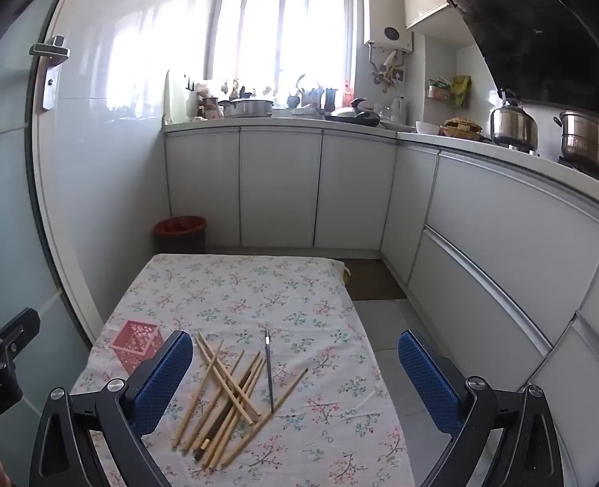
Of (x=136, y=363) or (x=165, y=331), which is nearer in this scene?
(x=136, y=363)

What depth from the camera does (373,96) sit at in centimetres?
151.8

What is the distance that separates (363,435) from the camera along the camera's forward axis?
29.0 centimetres

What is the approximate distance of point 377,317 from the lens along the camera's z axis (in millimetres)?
1020

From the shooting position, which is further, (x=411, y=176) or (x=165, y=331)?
(x=411, y=176)

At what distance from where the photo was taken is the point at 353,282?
4.153ft

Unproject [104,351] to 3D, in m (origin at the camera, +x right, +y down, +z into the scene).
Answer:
(-0.422, 0.224, 0.370)

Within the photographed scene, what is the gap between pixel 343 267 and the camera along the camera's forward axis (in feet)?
2.719

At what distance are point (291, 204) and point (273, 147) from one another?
30.8 cm

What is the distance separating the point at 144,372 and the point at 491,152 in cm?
82.0

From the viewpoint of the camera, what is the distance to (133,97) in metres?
0.700

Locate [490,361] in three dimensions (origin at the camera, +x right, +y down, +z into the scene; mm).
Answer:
(560, 329, 497)

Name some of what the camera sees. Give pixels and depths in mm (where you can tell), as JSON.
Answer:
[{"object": "pink perforated square holder", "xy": [137, 345], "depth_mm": 369}, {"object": "floral tablecloth", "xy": [247, 284], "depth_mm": 649}, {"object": "gold band", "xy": [205, 443]}, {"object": "red-lined bin", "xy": [181, 230]}]

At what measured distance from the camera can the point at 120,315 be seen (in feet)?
1.566

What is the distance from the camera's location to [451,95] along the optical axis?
45.39 inches

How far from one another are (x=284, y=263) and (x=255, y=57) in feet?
5.352

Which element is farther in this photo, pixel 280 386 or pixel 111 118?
pixel 111 118

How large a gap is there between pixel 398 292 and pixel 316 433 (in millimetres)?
1028
